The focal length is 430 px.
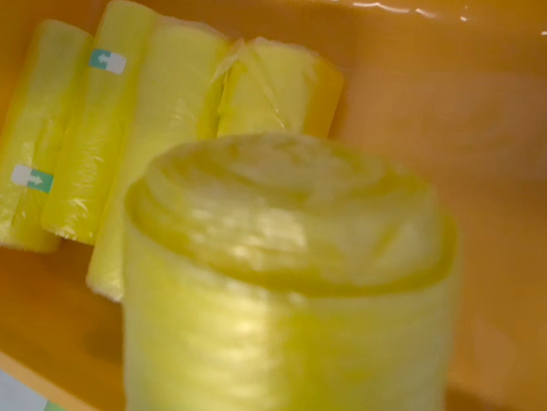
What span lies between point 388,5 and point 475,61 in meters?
0.06

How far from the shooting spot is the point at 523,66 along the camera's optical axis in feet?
0.74

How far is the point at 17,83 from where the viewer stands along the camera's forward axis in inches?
10.35

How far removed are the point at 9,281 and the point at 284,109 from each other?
190 millimetres

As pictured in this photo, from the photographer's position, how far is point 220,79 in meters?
0.22

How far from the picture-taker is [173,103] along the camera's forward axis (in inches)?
8.49

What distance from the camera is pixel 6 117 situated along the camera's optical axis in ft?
0.85

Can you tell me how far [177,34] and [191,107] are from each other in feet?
0.12

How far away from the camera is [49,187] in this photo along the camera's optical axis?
248 millimetres

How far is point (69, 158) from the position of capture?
0.789ft

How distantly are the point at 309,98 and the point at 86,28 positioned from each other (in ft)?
0.60

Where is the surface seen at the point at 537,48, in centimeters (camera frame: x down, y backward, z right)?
(-7.4, -22.4, 13.3)

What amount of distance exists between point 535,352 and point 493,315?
0.074ft

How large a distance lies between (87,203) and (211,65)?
0.315 feet

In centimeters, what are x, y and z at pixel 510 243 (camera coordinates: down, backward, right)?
(1.7, -21.6, 11.5)

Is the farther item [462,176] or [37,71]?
[37,71]

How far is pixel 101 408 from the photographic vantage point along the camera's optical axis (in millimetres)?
188

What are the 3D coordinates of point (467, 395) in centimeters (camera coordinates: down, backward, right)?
(8.4, -21.2, 9.3)

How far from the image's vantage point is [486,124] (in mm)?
226

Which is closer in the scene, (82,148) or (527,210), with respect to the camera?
(527,210)
